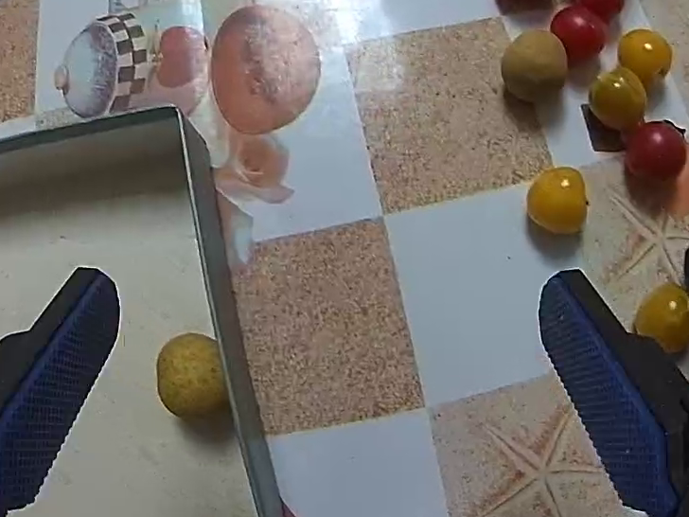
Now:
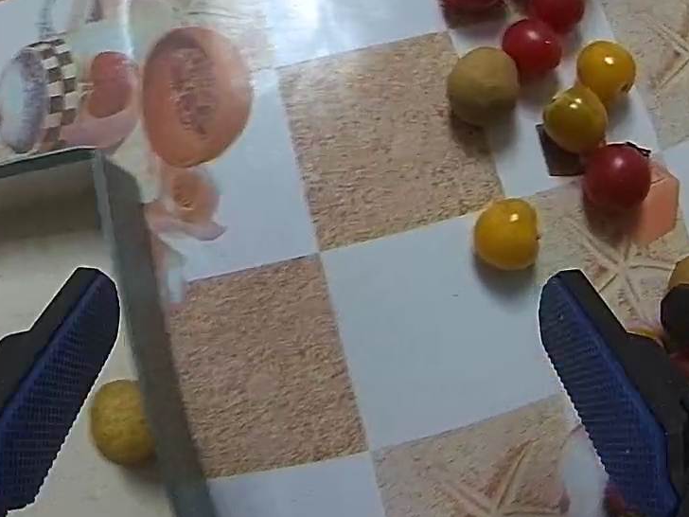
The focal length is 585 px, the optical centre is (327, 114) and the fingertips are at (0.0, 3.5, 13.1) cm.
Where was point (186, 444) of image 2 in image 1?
[249, 401]
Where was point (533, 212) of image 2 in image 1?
[582, 180]
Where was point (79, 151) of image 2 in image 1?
[163, 109]
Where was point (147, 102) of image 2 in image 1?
[216, 74]
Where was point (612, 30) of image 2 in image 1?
[649, 22]
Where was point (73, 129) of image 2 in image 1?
[142, 97]
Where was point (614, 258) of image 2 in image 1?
[653, 229]
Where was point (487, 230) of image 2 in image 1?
[540, 196]
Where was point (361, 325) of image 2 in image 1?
[420, 284]
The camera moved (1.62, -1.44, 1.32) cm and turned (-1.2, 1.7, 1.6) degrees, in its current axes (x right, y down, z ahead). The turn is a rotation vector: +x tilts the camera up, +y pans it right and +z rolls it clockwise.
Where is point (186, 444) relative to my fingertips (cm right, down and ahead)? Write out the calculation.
Match in image 1: (249, 401)
Lens distortion: too large to triangulate
Depth by eye ≈ 15.1 cm
Right of the camera ≈ -4.2 cm
Down from the camera ≈ 9.8 cm
Offset = (right, down, depth) - fingertips = (-4.2, 9.8, 15.1) - (0.0, 3.5, 13.1) = (-4.2, 6.3, 2.0) cm
Between the fingers? no
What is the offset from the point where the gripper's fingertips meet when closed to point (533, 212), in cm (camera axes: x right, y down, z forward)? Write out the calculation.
Match in image 1: (582, 180)
Lens distortion: noticeable, but triangulation still works here
Corrected for the turn = (582, 180) rotated by (1.2, -1.7, -1.6) degrees = (563, 160)
Shift in y = 160 - 212 = -52 px
Pixels from centre = 160 - 114 = 46 px
Depth = (focal length × move down - pixels from centre × move ahead) / shift = (585 × (-1.44) - 46 × 1.32) / (-52) = (-842.4 - 60.72) / (-52) = -903.12 / (-52) = 17.4 cm
Right of the camera ≈ 6.5 cm
Down from the camera ≈ 3.1 cm
Offset = (right, down, depth) - fingertips = (6.5, 3.1, 17.4) - (0.0, 3.5, 13.1) = (6.5, -0.4, 4.3) cm
Between the fingers? no
